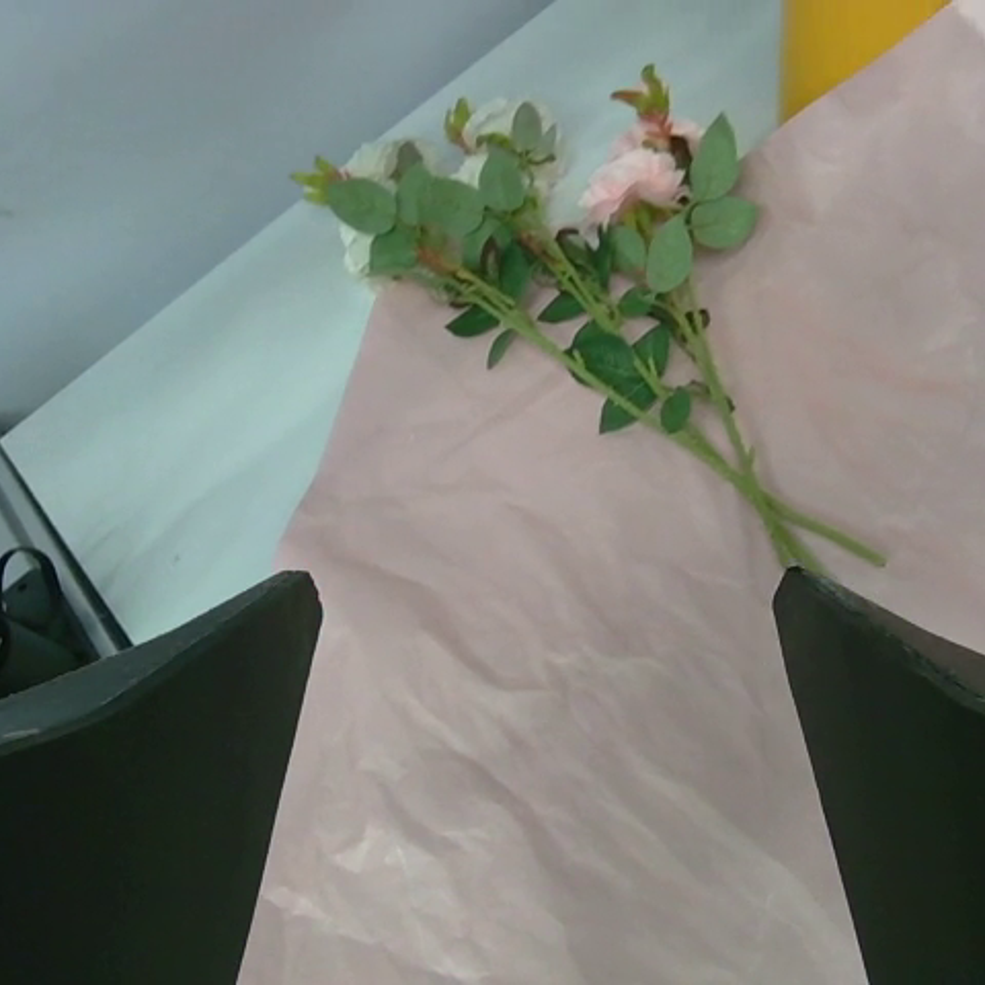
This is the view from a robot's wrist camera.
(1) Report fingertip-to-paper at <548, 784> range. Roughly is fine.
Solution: approx. 243 mm
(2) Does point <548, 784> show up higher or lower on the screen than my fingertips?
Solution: lower
